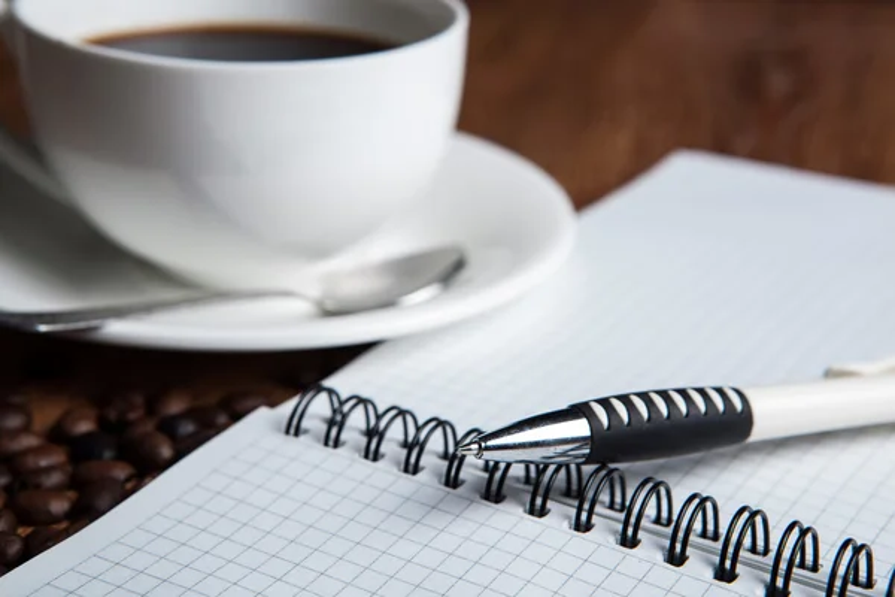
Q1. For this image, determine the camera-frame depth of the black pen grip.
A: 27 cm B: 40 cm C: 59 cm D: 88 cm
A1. B

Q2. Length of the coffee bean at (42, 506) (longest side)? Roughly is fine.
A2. 1 cm

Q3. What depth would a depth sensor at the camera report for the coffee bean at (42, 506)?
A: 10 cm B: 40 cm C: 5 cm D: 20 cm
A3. B

